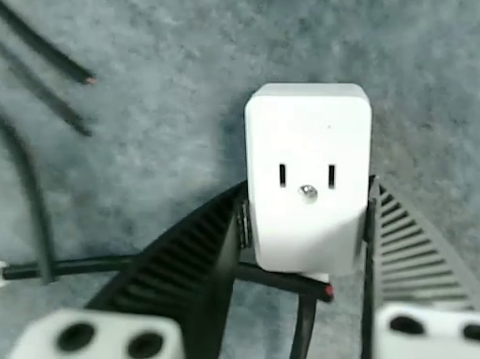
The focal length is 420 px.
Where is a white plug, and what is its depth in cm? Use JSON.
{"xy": [308, 129], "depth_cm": 10.6}
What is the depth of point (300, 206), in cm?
11.4
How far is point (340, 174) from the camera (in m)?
0.109
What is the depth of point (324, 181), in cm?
11.1
